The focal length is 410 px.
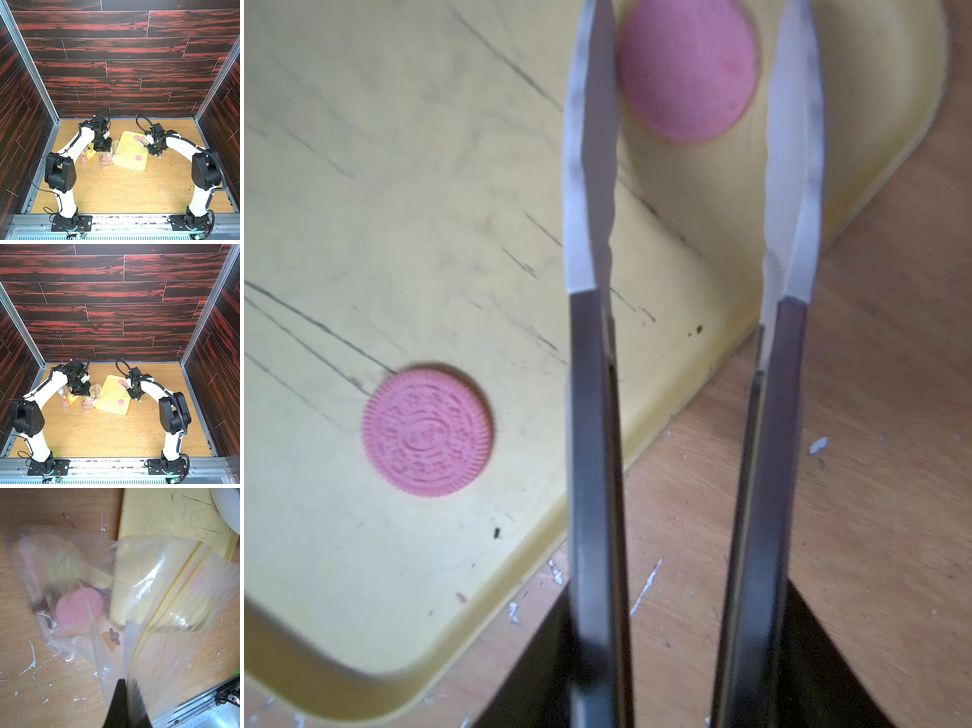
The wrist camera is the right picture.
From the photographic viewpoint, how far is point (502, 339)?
0.476 feet

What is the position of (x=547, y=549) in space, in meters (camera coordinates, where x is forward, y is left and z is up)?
(0.152, 0.020, -0.062)

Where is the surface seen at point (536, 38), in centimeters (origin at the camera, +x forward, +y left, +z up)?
(13.0, 2.1, 9.4)

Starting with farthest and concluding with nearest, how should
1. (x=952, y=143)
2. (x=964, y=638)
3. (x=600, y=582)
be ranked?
(x=964, y=638)
(x=952, y=143)
(x=600, y=582)

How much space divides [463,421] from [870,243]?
152mm

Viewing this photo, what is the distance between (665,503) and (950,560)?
0.373 ft

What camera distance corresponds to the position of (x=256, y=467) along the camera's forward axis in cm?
16.1

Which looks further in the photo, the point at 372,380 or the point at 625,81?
the point at 372,380

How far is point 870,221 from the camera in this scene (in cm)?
12.7

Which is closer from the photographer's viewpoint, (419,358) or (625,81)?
(625,81)

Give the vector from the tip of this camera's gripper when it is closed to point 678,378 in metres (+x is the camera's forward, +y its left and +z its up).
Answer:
(0.046, -0.011, 0.045)

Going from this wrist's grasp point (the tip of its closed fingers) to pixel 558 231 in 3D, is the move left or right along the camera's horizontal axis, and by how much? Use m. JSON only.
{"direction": "left", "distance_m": 0.030}

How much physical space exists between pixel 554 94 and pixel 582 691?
14.3 cm

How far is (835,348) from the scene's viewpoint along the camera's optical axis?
13.5cm

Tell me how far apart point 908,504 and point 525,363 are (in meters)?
0.150

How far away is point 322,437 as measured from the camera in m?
0.157

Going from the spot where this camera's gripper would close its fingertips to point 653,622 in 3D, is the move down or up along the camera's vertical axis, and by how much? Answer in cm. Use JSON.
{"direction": "down", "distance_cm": 4.4}

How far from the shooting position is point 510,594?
0.156m

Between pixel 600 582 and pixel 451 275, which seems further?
pixel 451 275

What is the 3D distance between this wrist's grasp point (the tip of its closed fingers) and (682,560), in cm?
6.3

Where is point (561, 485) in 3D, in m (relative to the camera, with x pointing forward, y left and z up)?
(0.152, 0.015, -0.041)

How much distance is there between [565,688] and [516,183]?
12.6cm

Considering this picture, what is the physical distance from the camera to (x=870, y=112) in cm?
12.1

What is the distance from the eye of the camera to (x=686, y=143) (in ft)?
0.423

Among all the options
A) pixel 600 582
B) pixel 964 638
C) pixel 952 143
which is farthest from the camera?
pixel 964 638

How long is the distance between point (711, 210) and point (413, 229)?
0.321ft

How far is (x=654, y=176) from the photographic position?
5.18 inches
